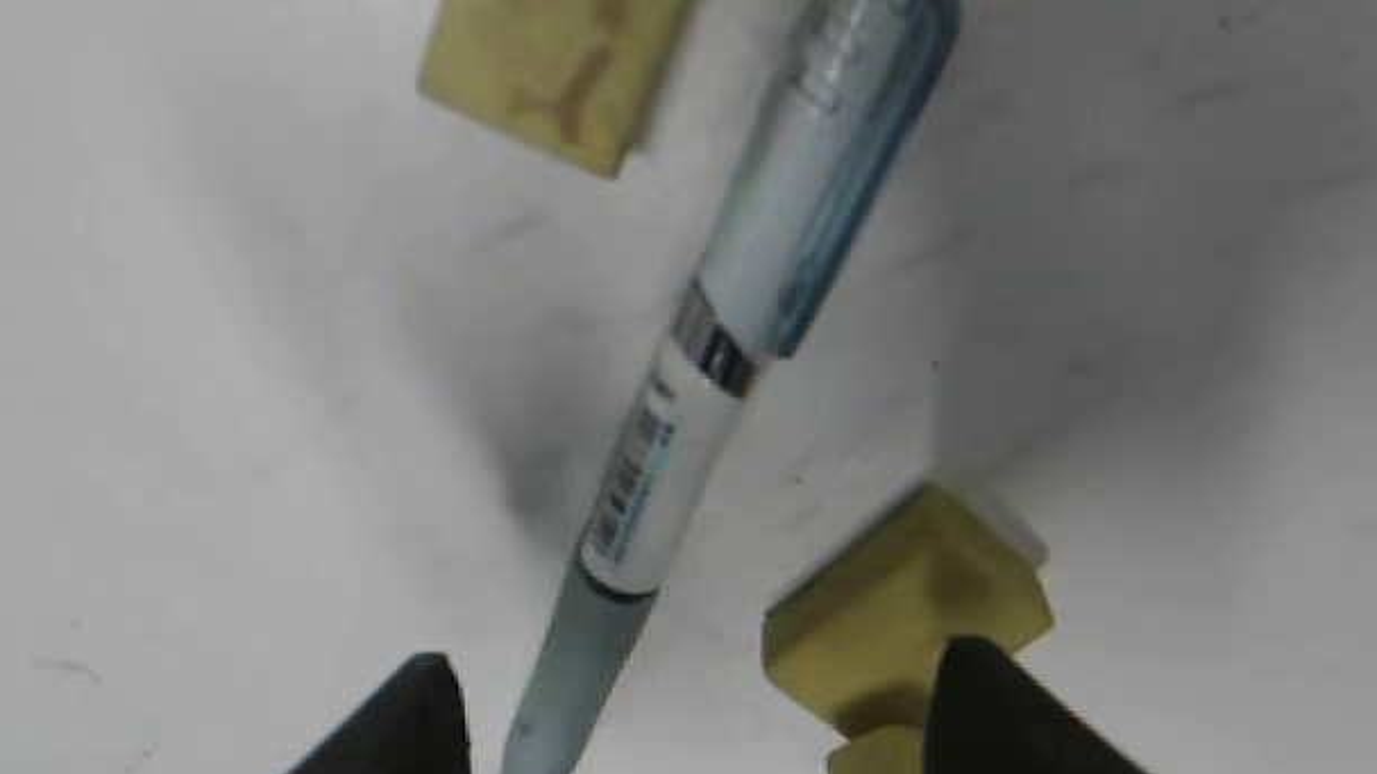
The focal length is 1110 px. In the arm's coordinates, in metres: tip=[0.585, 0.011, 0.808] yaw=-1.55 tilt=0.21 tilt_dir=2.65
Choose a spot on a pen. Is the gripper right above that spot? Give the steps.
Pen: pixel (706, 409)
Going straight down, the gripper lands at: (723, 533)
Gap right in the picture ≈ -0.003 m
Gap up in the picture ≈ 0.021 m
Picture right, in the arm's axes = (cos(yaw), sin(yaw)) = (cos(-1.55), sin(-1.55)) = (0.021, -1.000)
Picture up, in the arm's axes = (-sin(yaw), cos(yaw)) = (1.000, 0.021)
Move = gap right × picture right + gap up × picture up = -0.003 × (0.021, -1.000) + 0.021 × (1.000, 0.021) = (0.021, 0.003) m
Target = tip + move = (0.585, 0.011) + (0.021, 0.003) = (0.606, 0.014) m
Distance to move = √(0.021² + 0.003²) = 0.021 m
Lined up (within 0.02 m)? 0.021 ≥ 0.02, so no
